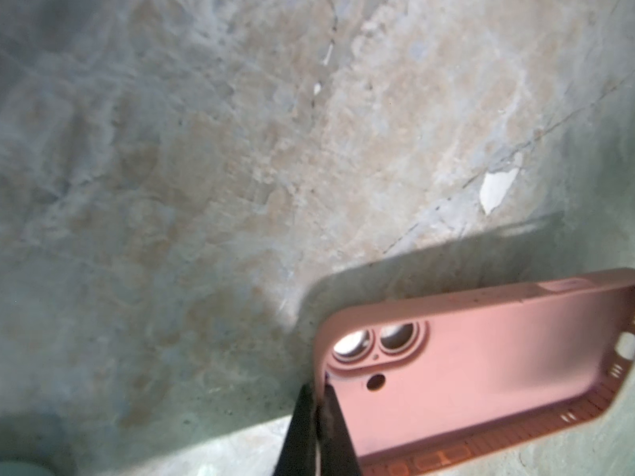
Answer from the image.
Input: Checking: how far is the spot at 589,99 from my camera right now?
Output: 113 mm
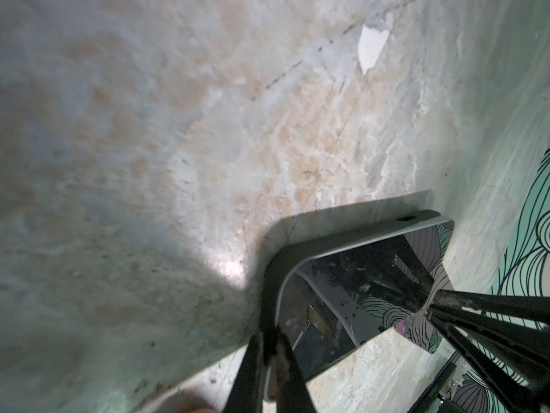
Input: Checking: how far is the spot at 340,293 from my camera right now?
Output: 108 mm
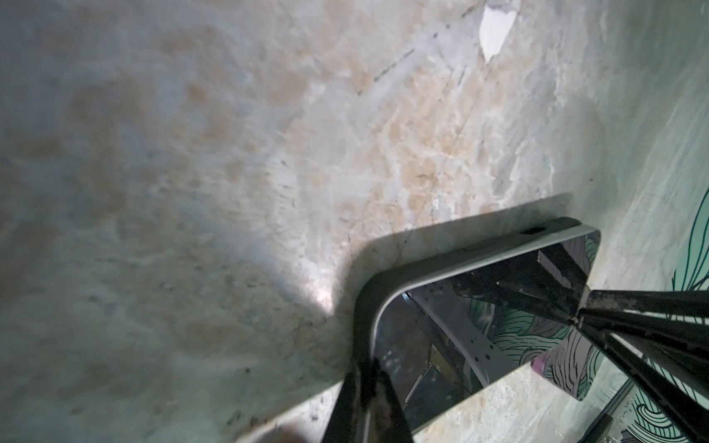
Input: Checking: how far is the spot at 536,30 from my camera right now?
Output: 107 mm
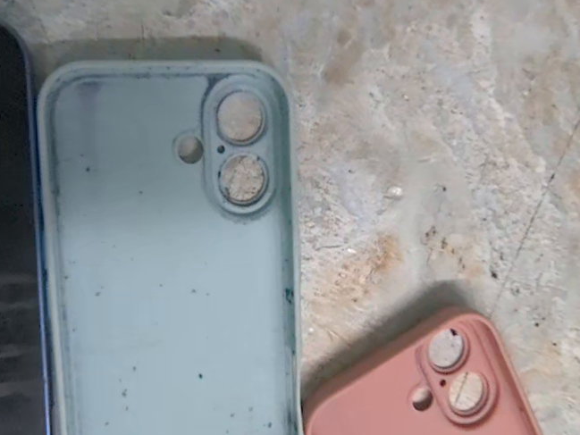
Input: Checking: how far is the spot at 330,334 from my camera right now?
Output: 203 mm
